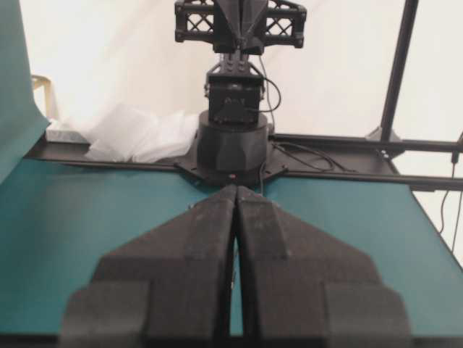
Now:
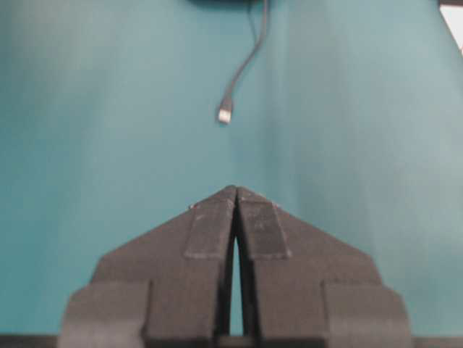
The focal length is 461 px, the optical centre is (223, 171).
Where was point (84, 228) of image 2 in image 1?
out of view
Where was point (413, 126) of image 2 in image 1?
[408, 288]
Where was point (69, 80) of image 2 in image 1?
[94, 250]
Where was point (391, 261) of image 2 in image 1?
out of view
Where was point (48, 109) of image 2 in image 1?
[74, 275]
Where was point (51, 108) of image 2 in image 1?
[77, 274]
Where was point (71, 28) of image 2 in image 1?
[100, 208]
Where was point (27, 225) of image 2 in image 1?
out of view
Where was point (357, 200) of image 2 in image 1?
out of view
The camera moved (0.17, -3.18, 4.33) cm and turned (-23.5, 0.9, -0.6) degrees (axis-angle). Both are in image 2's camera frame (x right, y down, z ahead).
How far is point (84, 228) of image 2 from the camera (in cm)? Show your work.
Same point in image 1: out of view, so can't triangulate
Estimated depth ≈ 33.1 cm
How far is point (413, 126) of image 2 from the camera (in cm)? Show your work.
Same point in image 1: (408, 288)
Lens distortion: small
Corrected for the turn = (408, 288) rotated by (23.5, -0.9, 0.6) degrees = (396, 98)
Disparity in y = 98 - 126 = -28 px
Pixels from centre = 98 - 171 = -73 px
Depth = (focal length × move down - pixels from centre × move ahead) / disparity = (461 × (-3.18) - (-73) × 4.33) / (-28) = (-1465.98 - (-316.09)) / (-28) = -1149.89 / (-28) = 41.1 cm
